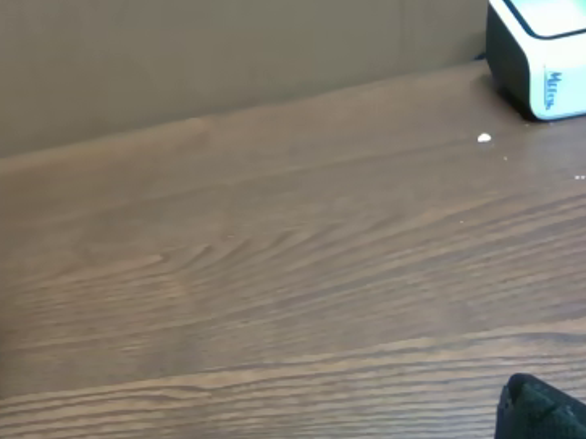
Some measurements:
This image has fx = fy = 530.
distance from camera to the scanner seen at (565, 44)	450 mm
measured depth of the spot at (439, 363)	293 mm
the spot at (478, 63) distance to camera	596 mm
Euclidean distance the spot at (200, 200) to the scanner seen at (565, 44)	320 mm
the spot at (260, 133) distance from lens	545 mm
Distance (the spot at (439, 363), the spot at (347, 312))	61 mm
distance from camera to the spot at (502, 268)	344 mm
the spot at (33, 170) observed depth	559 mm
